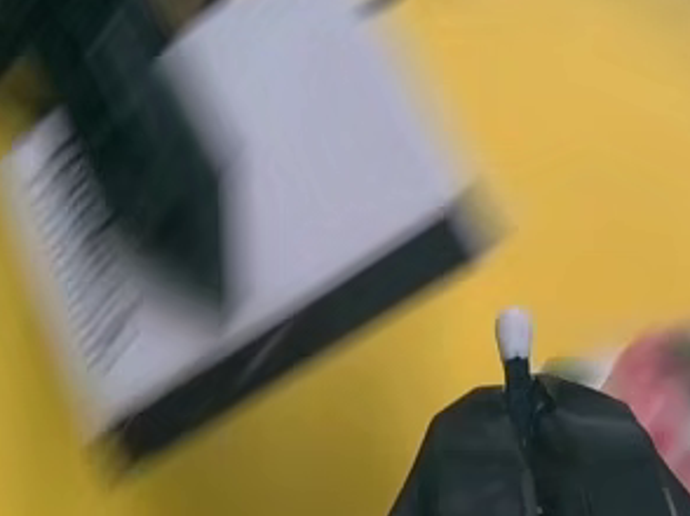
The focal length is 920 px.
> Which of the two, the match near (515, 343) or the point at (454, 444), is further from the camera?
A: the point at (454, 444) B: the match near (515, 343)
B
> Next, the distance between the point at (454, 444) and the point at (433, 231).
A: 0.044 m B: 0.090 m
B
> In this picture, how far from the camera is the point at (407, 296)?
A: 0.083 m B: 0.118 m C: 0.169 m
C
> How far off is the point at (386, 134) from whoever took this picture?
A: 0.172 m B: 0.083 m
A
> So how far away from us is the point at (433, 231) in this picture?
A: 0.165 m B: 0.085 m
A
